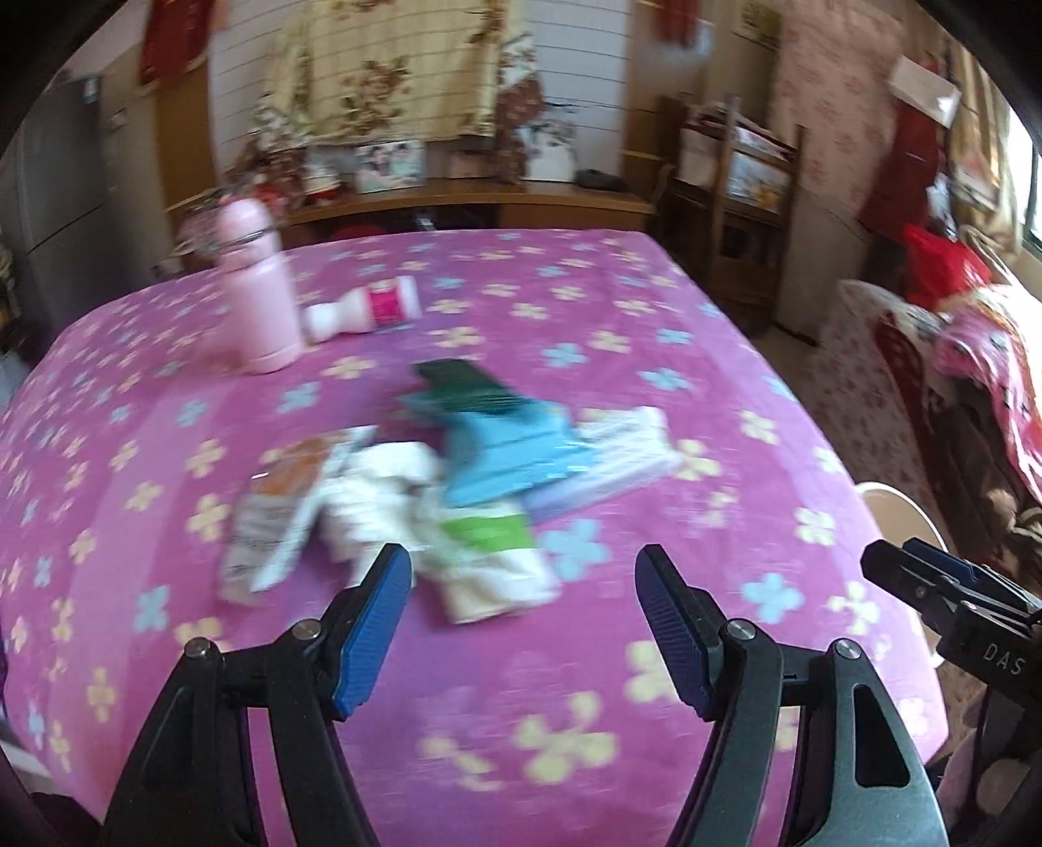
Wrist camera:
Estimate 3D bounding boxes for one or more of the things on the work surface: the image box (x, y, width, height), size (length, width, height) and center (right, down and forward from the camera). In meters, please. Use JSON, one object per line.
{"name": "orange silver snack wrapper", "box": [219, 426, 157, 179], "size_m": [0.115, 0.078, 0.047], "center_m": [-0.138, 0.051, 0.194]}

